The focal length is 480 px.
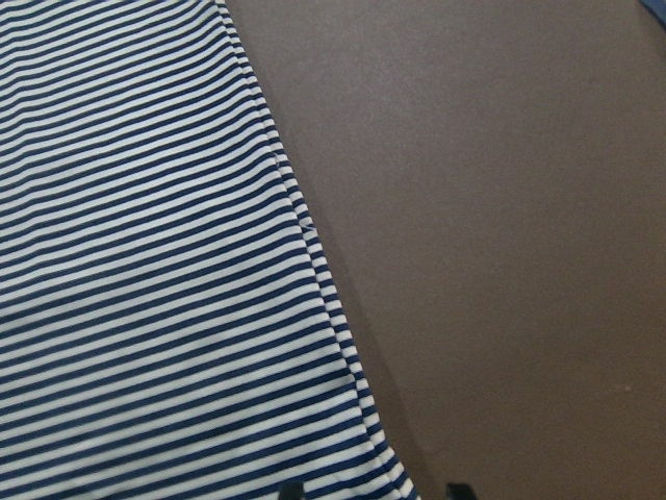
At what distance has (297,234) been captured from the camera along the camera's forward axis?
0.651ft

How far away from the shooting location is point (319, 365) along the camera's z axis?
0.185m

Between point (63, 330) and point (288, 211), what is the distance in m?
0.108

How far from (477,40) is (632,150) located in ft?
0.273

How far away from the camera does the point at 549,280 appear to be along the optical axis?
0.189m

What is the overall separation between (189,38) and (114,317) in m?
0.139

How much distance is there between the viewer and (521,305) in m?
0.188

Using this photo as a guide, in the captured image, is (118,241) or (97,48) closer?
(118,241)

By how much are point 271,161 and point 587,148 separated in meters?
0.134

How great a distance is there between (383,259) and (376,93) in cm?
7.9

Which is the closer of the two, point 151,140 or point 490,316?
point 490,316

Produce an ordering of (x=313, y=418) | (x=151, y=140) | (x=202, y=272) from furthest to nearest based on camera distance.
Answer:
(x=151, y=140) > (x=202, y=272) > (x=313, y=418)

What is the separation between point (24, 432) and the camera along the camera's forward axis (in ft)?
0.635

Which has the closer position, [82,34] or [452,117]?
[452,117]

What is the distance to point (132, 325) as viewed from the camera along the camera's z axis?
0.659 ft

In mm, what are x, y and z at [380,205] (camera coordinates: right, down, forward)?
(20, -18, 205)

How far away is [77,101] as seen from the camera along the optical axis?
0.769 feet

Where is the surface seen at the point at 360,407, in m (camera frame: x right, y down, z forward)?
(0.010, 0.059, 0.178)

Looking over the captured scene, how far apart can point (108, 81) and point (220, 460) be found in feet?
0.603

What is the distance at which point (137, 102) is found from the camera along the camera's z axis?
0.230 meters

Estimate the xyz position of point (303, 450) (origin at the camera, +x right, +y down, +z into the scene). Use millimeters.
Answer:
(-12, 75, 179)

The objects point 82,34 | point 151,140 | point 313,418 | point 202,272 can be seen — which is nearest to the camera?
point 313,418

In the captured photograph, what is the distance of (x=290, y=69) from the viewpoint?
22.8cm
